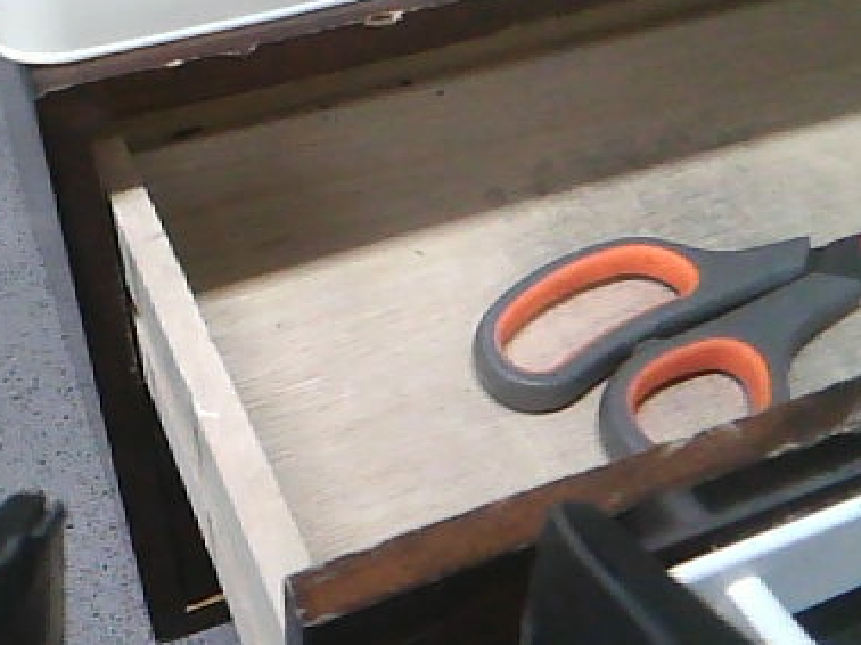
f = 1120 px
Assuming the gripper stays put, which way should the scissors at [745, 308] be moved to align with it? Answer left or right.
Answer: left
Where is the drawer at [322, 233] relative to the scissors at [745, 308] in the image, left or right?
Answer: left
